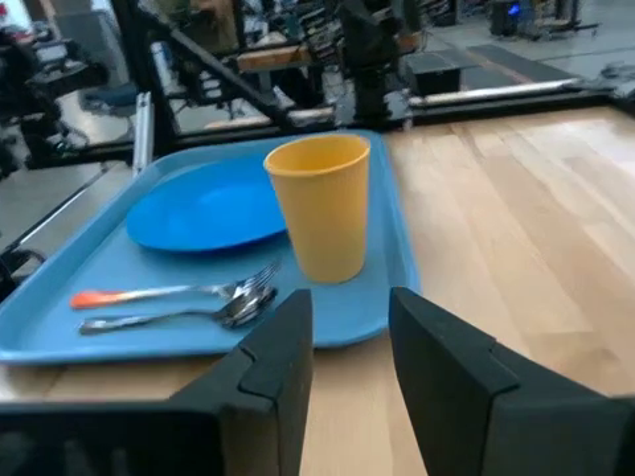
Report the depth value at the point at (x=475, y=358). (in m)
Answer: 0.068 m.
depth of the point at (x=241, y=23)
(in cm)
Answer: About 210.2 cm from the camera.
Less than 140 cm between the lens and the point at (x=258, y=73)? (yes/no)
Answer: no
